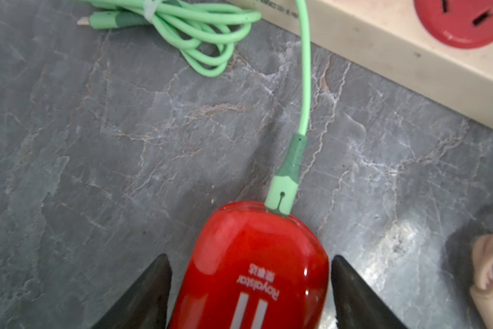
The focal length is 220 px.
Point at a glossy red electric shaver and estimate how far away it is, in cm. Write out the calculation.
Position in the image: (254, 287)
Endpoints: (186, 271), (328, 271)
Apparent span = 328 - 186 = 142 px
Real span ≈ 4.9 cm
Depth = focal length * real span / apparent span = 220 * 4.9 / 142 = 7.6 cm
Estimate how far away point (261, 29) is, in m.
0.110
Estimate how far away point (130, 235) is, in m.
0.107
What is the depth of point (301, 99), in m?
0.107
